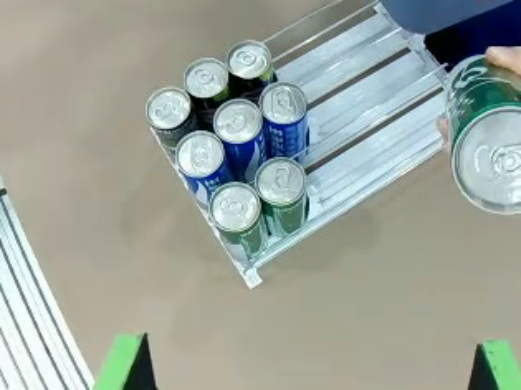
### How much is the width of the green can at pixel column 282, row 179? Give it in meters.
0.045

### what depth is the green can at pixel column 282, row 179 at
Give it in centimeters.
59.8

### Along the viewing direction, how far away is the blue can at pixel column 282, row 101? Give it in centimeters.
63.0

